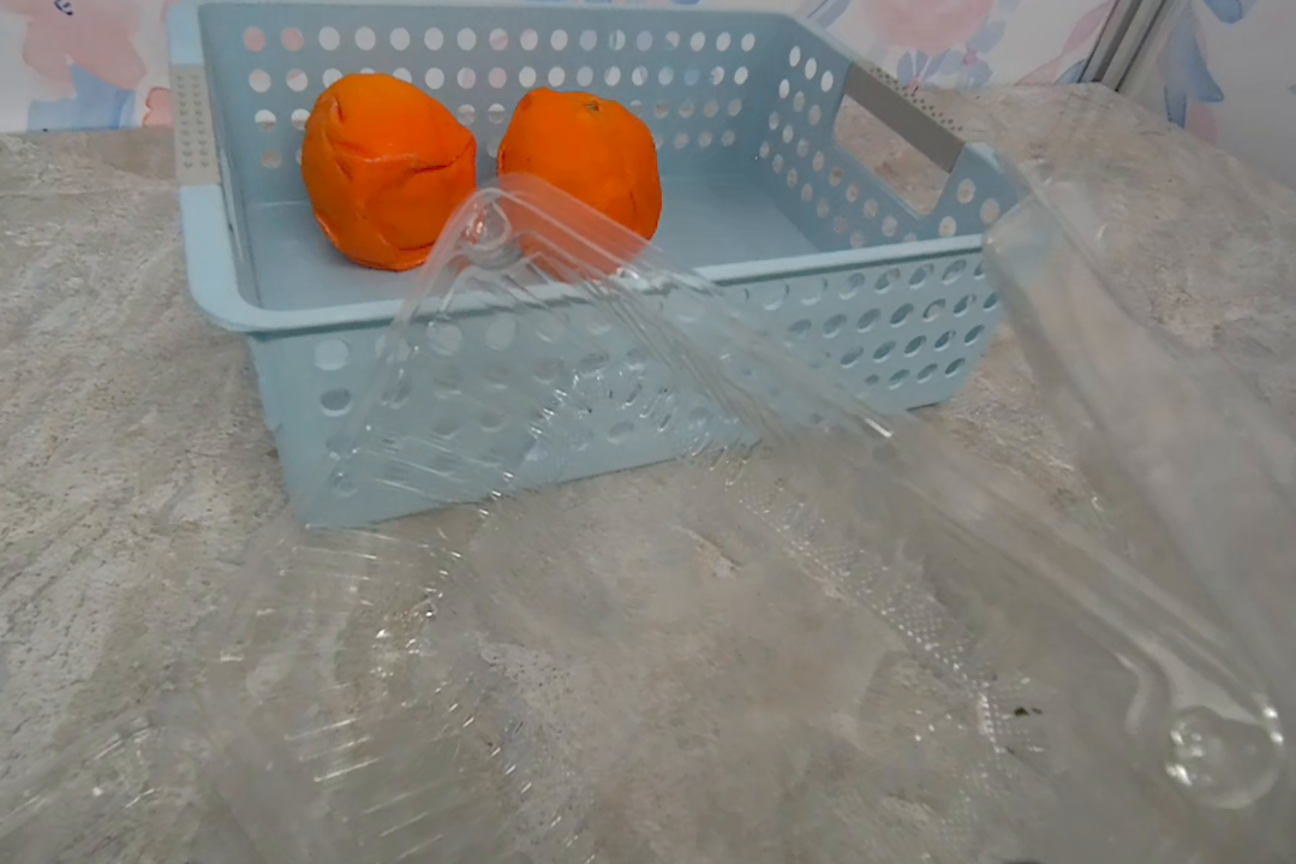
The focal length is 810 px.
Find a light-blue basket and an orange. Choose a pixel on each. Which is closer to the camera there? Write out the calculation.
Light-blue basket: at (858, 278), depth ~ 26.5 cm
Orange: at (384, 152), depth ~ 31.5 cm
Depths: 26.5 < 31.5
Closer to the camera: light-blue basket
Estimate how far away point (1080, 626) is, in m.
0.276
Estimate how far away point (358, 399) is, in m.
0.220
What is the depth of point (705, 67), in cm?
42.6
